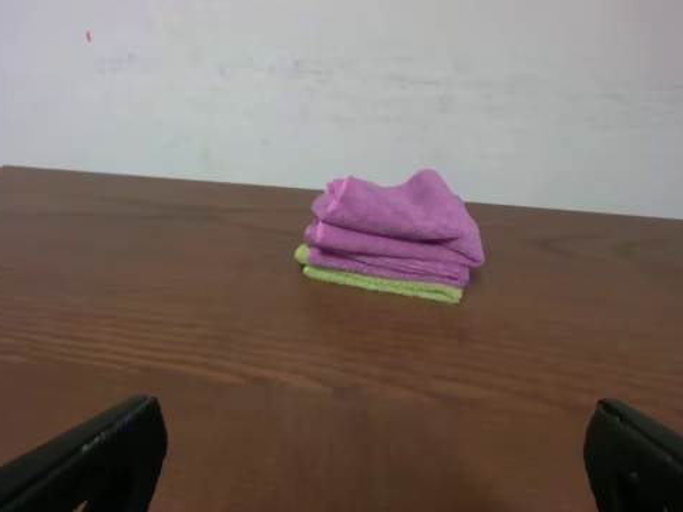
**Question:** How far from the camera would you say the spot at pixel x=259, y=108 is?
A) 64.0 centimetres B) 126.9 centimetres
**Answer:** A) 64.0 centimetres

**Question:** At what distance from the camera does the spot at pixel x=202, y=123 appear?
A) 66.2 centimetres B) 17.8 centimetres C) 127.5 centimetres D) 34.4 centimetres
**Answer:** A) 66.2 centimetres

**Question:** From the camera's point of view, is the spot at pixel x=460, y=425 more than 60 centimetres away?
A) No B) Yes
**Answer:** A) No

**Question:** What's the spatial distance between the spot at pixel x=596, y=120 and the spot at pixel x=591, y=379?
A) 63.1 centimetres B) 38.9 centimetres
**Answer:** B) 38.9 centimetres

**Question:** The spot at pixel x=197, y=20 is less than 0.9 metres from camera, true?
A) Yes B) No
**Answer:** A) Yes

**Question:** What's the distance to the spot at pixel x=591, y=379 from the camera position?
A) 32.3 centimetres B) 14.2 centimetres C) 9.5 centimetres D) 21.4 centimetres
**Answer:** A) 32.3 centimetres

